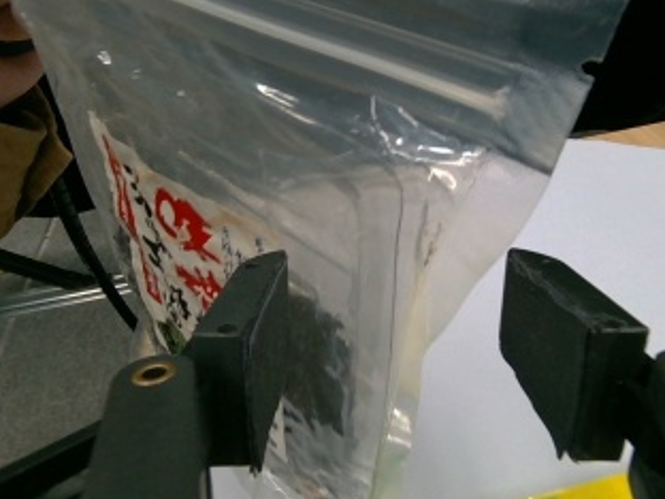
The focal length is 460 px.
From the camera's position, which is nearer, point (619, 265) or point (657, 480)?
point (657, 480)

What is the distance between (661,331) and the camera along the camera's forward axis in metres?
0.290

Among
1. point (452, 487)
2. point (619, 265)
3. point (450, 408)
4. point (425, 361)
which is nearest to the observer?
point (452, 487)

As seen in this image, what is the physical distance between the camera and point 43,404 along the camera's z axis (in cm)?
112.3

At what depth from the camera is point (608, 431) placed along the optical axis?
0.075m

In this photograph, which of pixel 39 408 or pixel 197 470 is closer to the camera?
pixel 197 470

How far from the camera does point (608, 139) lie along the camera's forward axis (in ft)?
1.588

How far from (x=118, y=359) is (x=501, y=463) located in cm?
115.5

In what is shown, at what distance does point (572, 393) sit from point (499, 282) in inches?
10.79

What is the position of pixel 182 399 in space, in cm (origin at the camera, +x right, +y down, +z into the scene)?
(-2.0, 2.0, 6.3)

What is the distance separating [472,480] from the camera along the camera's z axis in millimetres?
241

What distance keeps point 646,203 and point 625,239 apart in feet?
0.180

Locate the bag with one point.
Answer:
[333, 156]

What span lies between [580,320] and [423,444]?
210 mm

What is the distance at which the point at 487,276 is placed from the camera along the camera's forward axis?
340mm

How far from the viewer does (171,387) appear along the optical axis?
0.065 m

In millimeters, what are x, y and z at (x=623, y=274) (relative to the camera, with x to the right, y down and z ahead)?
(214, 18, 328)

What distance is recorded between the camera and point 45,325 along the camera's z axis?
4.272 feet
